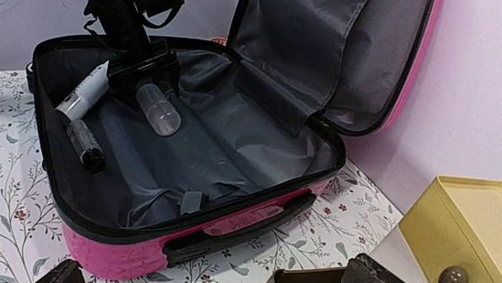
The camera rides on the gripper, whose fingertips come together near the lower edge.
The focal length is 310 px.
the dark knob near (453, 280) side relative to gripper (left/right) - right
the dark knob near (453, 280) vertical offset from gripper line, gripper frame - down by 0.111 m
